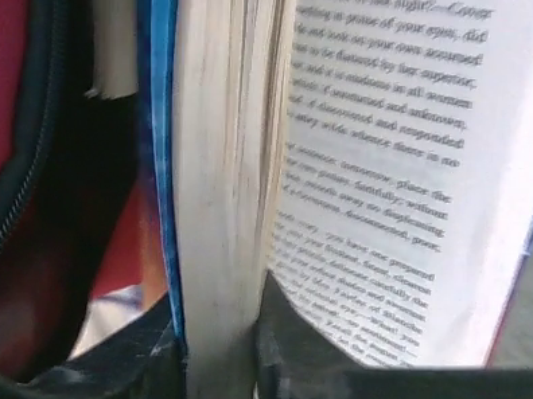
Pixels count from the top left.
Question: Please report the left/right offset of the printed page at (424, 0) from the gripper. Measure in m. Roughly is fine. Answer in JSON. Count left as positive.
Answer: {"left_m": -0.05}

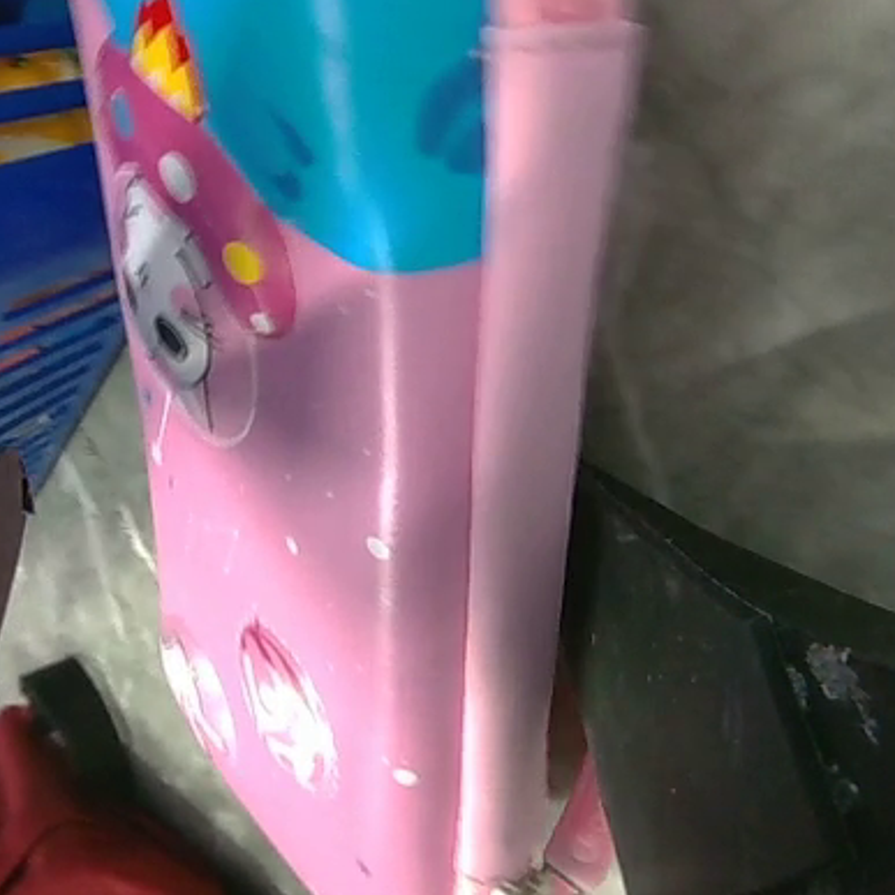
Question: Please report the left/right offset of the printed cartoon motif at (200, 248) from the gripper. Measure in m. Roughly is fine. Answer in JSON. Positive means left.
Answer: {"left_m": 0.01}

